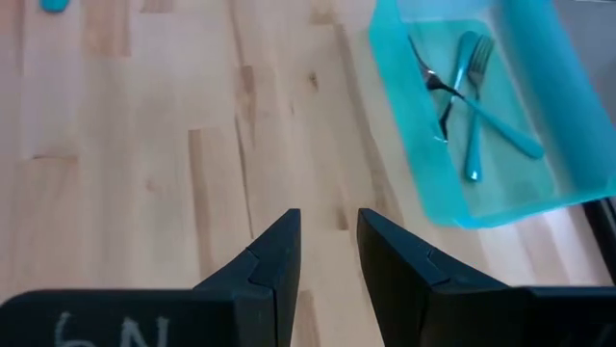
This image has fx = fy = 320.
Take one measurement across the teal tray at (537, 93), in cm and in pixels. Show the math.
Physical span ≈ 19.2 cm
Edges: (398, 128), (583, 70)
Apparent span = √((583 − 398)² + (128 − 70)²) = 194 px
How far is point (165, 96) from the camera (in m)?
0.288
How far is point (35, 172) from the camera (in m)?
0.250
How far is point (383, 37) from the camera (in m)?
0.317
